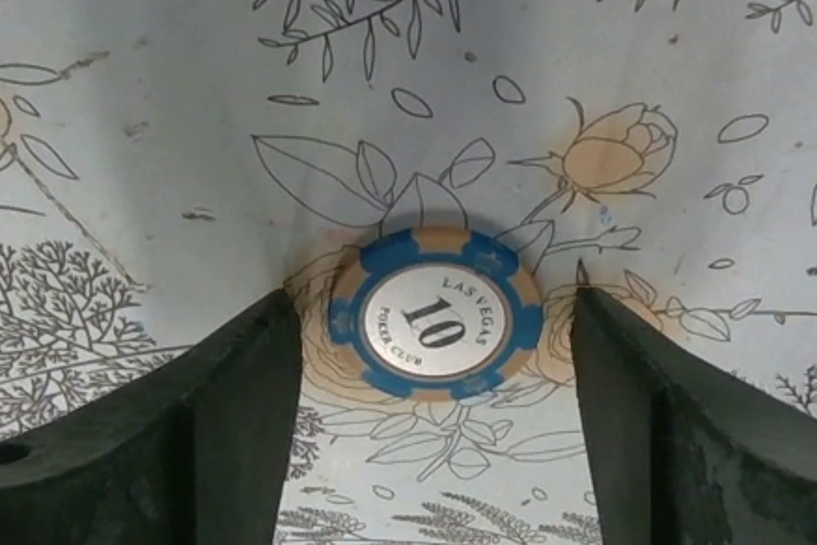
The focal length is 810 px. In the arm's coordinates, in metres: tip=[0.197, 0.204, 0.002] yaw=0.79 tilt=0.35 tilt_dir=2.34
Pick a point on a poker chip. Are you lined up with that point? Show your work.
Poker chip: pixel (435, 301)
Where the gripper would land: (436, 308)
Offset right in the picture ≈ 0.001 m
Offset up in the picture ≈ 0.002 m
Picture right, in the arm's axes = (cos(yaw), sin(yaw)) = (cos(0.79), sin(0.79)) = (0.704, 0.710)
Picture up, in the arm's axes = (-sin(yaw), cos(yaw)) = (-0.710, 0.704)
Move = offset right × picture right + offset up × picture up = 0.001 × (0.704, 0.710) + 0.002 × (-0.710, 0.704) = (-0.001, 0.002) m
Target = tip + move = (0.197, 0.204) + (-0.001, 0.002) = (0.196, 0.206) m
Length of the move = √((-0.001)² + 0.002²) = 0.002 m
Lined up (within 0.02 m)? 0.002 < 0.02, so yes
